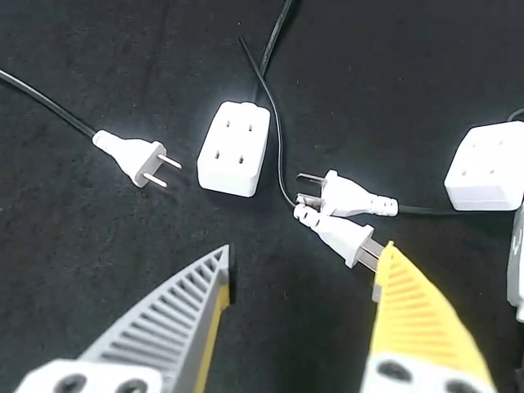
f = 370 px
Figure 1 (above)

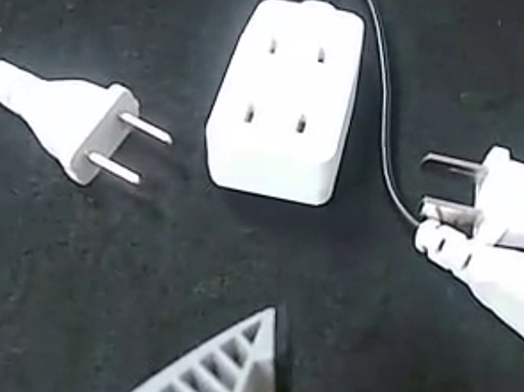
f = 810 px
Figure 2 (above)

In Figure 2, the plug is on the left.
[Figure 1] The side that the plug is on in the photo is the left.
